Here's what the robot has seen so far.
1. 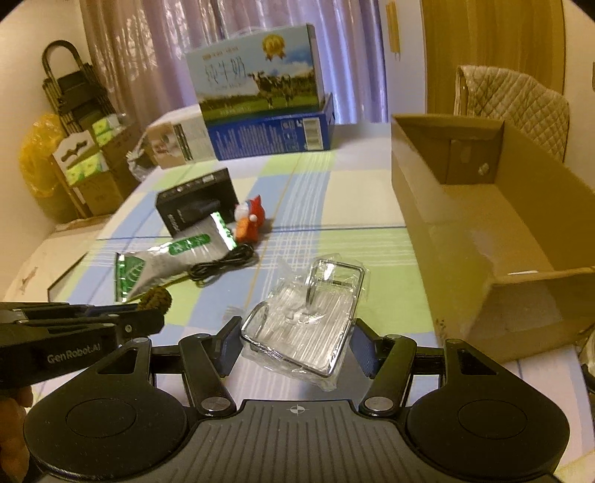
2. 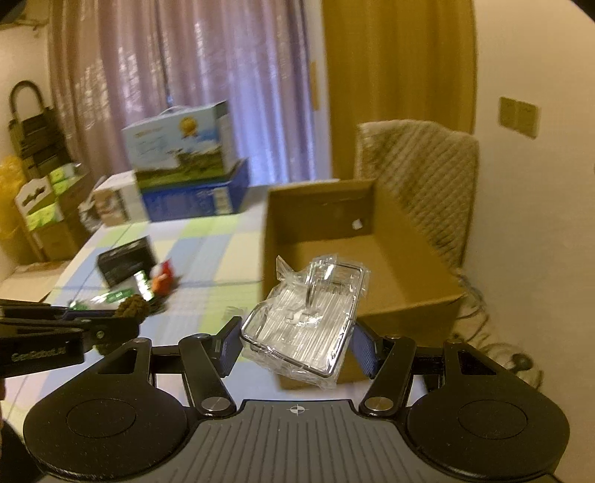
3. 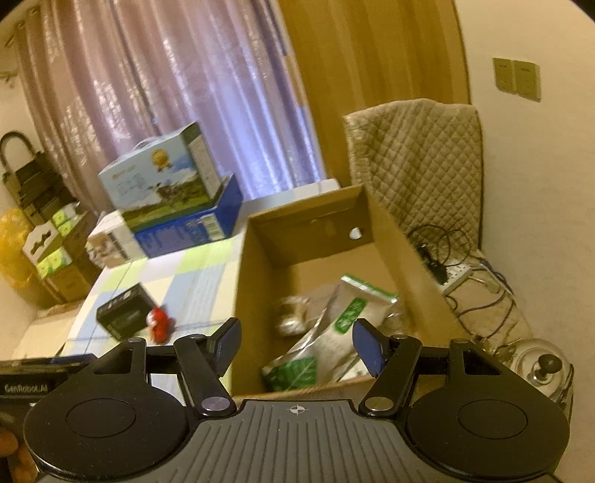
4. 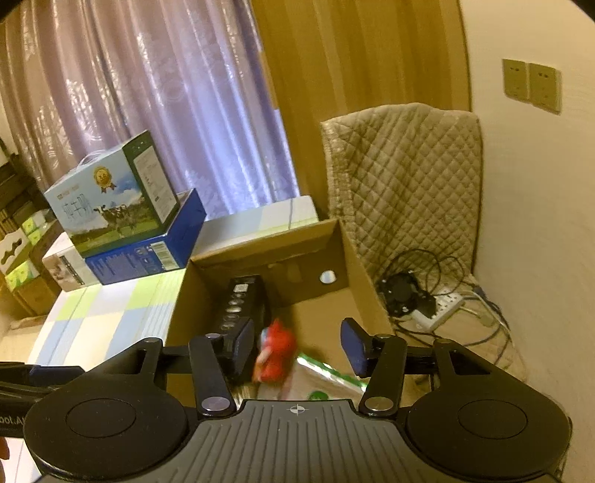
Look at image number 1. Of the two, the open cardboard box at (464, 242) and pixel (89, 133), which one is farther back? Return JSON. {"estimate": "pixel (89, 133)"}
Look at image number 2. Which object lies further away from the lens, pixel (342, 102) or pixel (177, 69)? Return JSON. {"estimate": "pixel (177, 69)"}
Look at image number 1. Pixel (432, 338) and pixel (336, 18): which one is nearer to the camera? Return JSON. {"estimate": "pixel (432, 338)"}
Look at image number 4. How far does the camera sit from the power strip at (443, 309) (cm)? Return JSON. {"estimate_cm": 68.4}
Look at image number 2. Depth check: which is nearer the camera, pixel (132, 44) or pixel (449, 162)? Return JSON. {"estimate": "pixel (449, 162)"}
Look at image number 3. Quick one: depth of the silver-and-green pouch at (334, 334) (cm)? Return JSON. {"estimate_cm": 32.1}
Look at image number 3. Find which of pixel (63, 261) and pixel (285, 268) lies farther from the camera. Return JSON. {"estimate": "pixel (63, 261)"}
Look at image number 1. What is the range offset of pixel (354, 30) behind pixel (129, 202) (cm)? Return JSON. {"estimate_cm": 44.7}
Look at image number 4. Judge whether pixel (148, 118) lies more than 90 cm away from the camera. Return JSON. {"estimate": true}
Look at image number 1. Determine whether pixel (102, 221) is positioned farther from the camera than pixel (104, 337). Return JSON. {"estimate": true}
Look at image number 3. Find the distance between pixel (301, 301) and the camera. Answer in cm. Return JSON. {"estimate_cm": 43.7}
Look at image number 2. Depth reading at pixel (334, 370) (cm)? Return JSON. {"estimate_cm": 11.4}
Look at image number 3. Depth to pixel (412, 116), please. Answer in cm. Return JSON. {"estimate_cm": 64.3}
